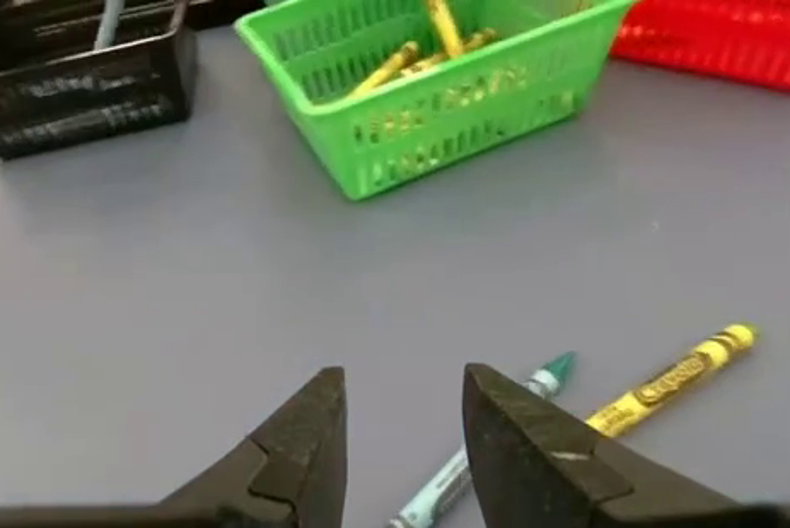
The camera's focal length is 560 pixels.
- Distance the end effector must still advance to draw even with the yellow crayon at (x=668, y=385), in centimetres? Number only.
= 5.4
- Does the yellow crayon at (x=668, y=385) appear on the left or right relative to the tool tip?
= right
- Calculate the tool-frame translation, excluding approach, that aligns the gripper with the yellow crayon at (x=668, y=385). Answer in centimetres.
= right by 8.6, then down by 2.6
